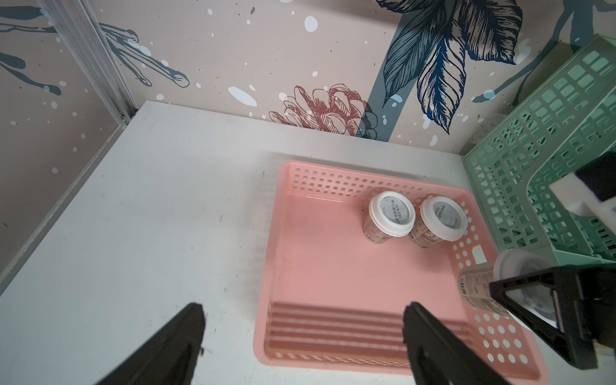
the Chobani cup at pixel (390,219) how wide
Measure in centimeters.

6.6 cm.

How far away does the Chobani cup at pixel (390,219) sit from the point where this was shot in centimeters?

34.1 cm.

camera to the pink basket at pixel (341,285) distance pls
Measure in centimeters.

34.4 cm.

